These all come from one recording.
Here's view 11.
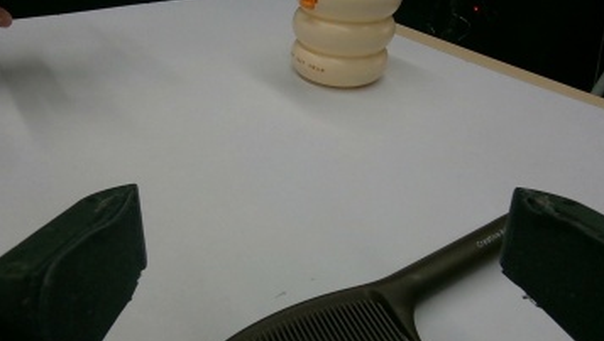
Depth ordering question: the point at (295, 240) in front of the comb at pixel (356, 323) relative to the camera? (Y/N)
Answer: N.
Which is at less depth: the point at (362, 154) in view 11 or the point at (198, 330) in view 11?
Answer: The point at (198, 330) in view 11.
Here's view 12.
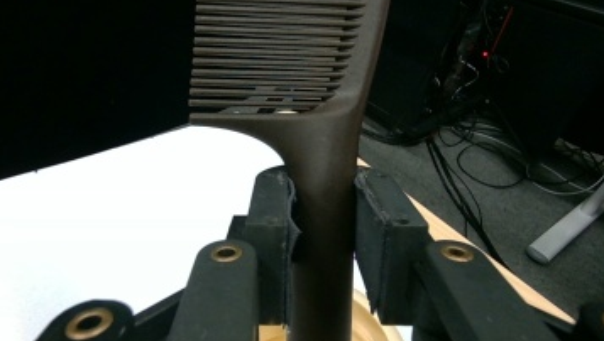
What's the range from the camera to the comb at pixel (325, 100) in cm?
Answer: 9.6 cm.
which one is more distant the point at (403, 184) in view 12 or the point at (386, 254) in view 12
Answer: The point at (403, 184) in view 12.
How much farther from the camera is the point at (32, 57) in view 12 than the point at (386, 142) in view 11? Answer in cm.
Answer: 6.0 cm.
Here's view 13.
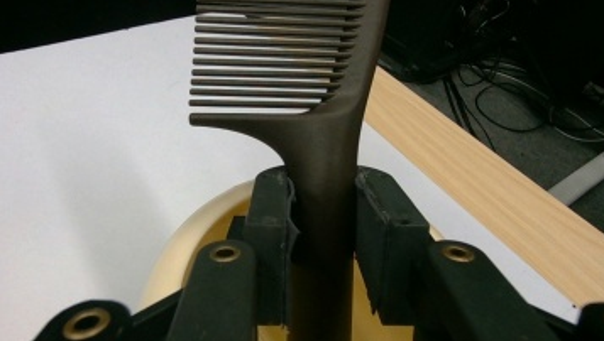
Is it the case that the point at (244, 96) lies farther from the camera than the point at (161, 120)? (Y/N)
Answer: N.
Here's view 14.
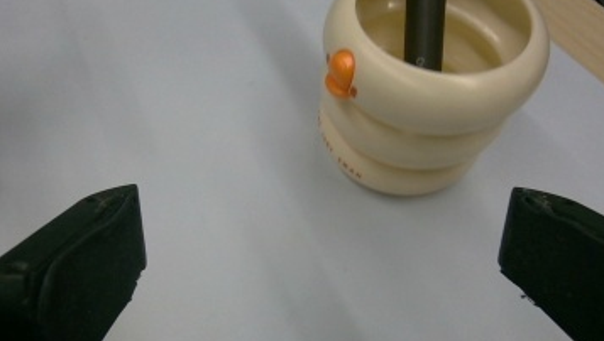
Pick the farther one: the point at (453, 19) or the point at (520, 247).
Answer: The point at (453, 19).
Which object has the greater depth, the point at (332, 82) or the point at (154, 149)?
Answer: The point at (154, 149).
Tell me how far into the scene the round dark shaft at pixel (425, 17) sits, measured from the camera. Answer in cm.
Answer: 17.2 cm.
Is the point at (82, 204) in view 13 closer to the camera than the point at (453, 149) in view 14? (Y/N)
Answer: N.
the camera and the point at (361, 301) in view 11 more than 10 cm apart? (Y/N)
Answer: Y.
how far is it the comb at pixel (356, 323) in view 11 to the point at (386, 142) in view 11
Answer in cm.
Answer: 17.5 cm.
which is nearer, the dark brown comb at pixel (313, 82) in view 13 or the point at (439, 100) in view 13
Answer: The dark brown comb at pixel (313, 82) in view 13.
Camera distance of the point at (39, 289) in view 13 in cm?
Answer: 18.4 cm.
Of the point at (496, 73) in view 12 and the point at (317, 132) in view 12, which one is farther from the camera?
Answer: The point at (496, 73) in view 12.
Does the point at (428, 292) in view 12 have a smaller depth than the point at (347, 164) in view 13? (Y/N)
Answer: Y.
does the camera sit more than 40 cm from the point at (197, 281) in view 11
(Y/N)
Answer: N.
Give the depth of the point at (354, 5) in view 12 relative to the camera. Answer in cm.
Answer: 9.4 cm.
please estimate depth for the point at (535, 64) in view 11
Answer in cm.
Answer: 149.8 cm.
